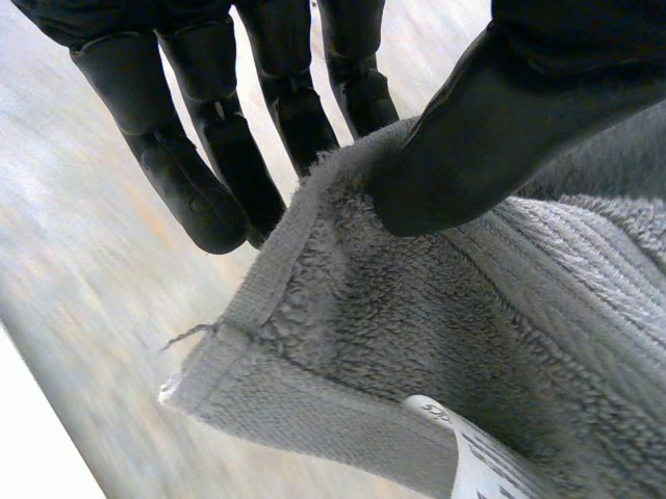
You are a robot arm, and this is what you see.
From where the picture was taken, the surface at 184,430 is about 0.475 metres away.
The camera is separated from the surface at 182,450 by 0.473 metres.
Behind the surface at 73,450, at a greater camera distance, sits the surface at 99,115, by 0.077 metres.
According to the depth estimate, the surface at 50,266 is 0.474 metres from the camera.
